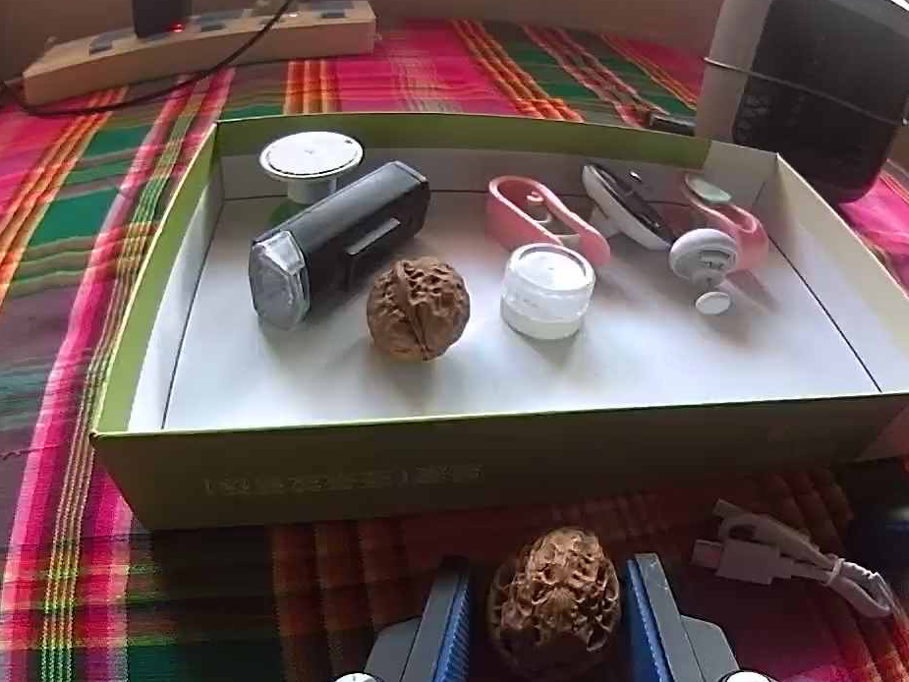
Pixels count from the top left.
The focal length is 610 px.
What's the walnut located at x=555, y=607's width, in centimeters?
Best guess: 2.6 centimeters.
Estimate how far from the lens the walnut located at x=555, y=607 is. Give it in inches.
Approximately 4.0 inches.
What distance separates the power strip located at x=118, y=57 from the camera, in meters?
About 0.264 meters from the camera.
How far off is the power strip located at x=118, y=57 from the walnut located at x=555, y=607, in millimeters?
About 415 millimeters.
